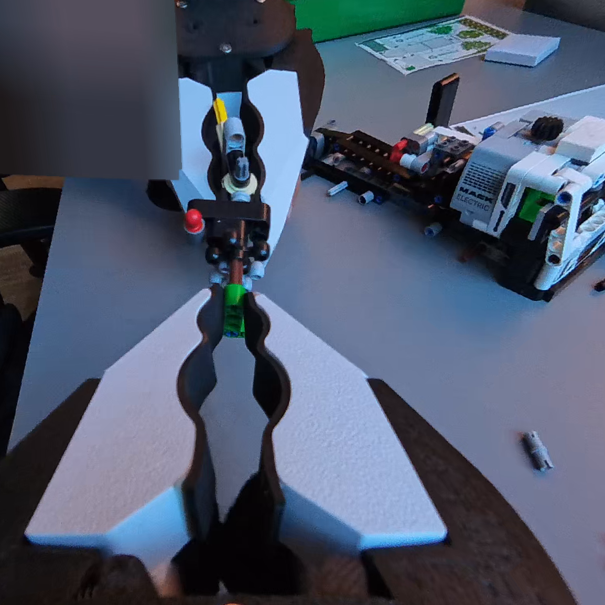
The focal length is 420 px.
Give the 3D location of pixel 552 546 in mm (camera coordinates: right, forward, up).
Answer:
(91, 166, -93)

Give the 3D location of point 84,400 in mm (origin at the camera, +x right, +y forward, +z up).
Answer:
(-46, 81, -21)

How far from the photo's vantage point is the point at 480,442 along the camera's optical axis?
195 millimetres

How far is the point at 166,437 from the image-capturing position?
7.5cm

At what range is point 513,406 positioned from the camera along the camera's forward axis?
0.208m

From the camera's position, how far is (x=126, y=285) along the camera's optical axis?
27.3 cm

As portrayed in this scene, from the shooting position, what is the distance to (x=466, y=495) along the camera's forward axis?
72 mm

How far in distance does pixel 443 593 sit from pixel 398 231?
26.1 cm

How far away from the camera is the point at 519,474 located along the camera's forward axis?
18.5 cm

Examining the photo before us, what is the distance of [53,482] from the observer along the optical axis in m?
0.064

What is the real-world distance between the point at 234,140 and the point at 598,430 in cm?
19.6

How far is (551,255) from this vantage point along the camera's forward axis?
23.7 cm

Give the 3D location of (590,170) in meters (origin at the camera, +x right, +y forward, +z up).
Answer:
(0.128, 0.223, 0.058)

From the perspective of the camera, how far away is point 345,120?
419mm
